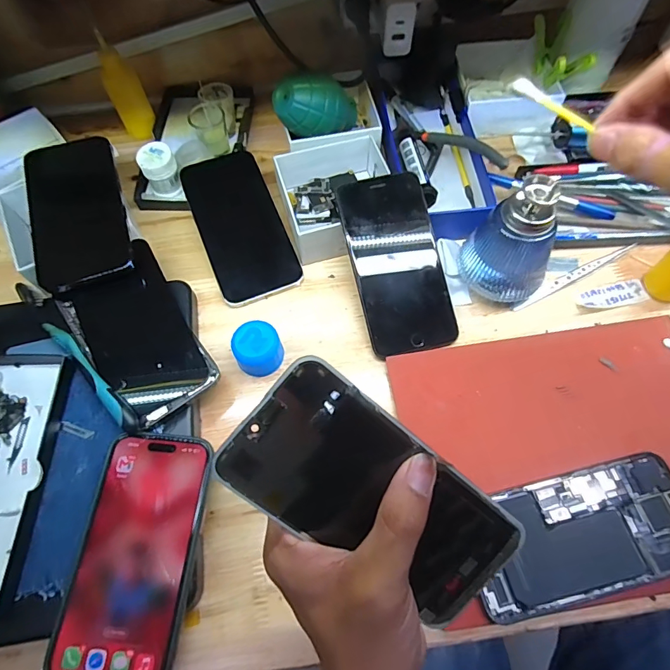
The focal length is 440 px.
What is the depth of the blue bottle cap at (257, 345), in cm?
36.5
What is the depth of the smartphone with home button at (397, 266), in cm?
37.8
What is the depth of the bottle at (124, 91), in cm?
46.2
